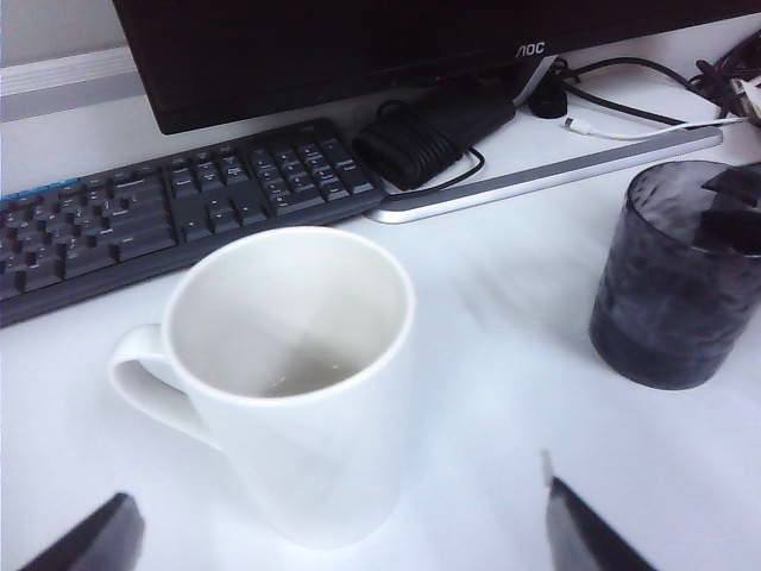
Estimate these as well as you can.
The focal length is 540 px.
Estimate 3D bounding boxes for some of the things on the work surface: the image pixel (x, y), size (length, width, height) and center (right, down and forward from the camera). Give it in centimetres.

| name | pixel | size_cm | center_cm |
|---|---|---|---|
| white mug | [284, 352] | [11.0, 8.0, 12.3] | [-3.8, 4.6, 22.9] |

